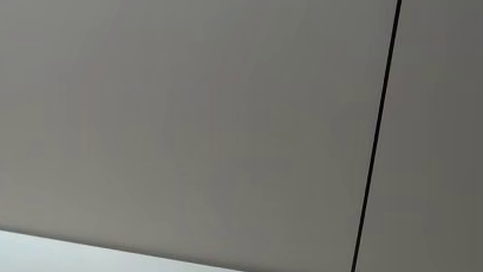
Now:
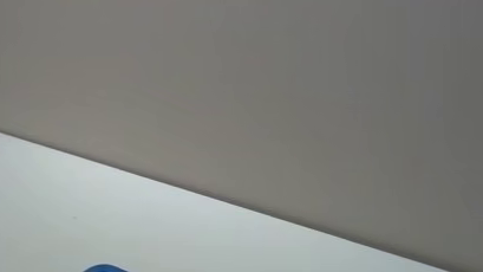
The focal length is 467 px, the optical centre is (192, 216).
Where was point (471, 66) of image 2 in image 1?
[251, 117]
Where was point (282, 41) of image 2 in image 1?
[111, 102]
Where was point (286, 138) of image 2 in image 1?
[124, 182]
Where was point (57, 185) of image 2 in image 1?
out of view
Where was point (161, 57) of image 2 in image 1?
[4, 118]
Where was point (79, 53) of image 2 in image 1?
out of view
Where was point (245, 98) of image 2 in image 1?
[84, 150]
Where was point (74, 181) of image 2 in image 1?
out of view
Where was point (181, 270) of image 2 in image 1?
out of view
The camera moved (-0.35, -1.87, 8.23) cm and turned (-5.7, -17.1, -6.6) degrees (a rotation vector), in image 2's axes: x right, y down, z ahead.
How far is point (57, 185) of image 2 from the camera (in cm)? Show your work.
Same point in image 1: out of view, so can't triangulate
Depth ≈ 64.7 cm
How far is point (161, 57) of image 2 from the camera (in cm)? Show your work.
Same point in image 1: (4, 118)
Lens distortion: small
Corrected for the turn = (4, 118) rotated by (5.7, 17.1, 6.6) degrees = (164, 64)
Disparity in y = 64 - 57 = 7 px, too small to triangulate
Depth ≈ 57.9 cm
